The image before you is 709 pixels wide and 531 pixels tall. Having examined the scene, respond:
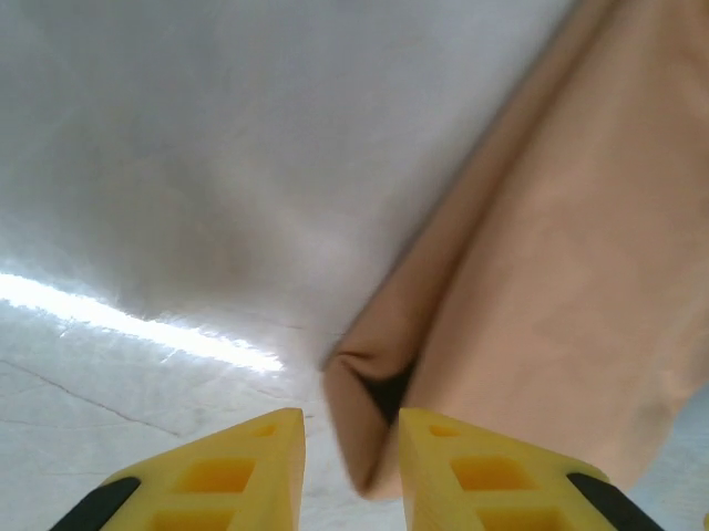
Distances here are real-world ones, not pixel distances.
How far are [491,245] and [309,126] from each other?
0.06m

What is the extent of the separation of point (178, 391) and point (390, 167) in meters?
0.08

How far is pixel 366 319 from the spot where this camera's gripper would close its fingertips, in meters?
0.04

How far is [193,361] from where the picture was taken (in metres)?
0.11

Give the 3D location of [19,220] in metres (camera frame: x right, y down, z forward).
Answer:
(-0.060, -0.009, 0.079)

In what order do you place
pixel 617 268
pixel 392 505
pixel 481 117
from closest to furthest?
pixel 481 117, pixel 617 268, pixel 392 505

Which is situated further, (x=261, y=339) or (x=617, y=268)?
(x=617, y=268)

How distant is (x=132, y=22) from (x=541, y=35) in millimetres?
90

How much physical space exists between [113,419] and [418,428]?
0.08 meters

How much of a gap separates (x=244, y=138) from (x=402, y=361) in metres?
0.08

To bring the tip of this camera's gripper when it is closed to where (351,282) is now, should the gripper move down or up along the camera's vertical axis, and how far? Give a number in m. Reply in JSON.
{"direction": "up", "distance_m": 0.031}

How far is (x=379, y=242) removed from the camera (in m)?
0.11

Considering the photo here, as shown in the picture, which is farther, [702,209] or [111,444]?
[702,209]

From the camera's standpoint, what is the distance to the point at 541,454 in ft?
0.23

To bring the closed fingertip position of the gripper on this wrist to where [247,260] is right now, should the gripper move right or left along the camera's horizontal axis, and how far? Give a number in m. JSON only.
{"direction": "left", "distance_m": 0.024}

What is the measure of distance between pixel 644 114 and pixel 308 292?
0.12 metres

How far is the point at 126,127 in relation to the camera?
7.9 centimetres

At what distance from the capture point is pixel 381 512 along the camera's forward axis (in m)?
0.18

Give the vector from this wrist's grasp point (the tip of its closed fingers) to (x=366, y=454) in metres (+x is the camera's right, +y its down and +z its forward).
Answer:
(0.004, 0.018, 0.029)

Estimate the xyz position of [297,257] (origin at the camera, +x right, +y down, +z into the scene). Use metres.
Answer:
(-0.012, -0.002, 0.106)

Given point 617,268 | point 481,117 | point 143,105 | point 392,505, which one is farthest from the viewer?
point 392,505

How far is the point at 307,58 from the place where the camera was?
86mm

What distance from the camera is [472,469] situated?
2.78 inches

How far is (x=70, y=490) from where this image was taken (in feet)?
0.37

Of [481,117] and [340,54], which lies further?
[481,117]

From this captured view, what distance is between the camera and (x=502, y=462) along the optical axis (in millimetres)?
70

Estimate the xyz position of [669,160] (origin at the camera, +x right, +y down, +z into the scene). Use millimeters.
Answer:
(108, -36, 145)
